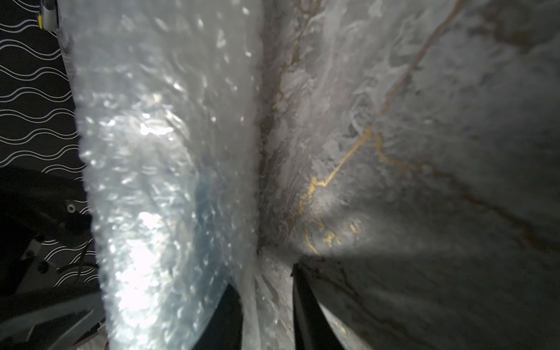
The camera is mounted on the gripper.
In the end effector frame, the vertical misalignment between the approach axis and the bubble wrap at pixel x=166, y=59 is 9.0 cm up.
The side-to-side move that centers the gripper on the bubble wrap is 3.1 cm left.
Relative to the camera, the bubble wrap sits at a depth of 5.7 cm.
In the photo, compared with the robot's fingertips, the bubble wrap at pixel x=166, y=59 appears higher.
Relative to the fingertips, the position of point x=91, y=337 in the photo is lower.
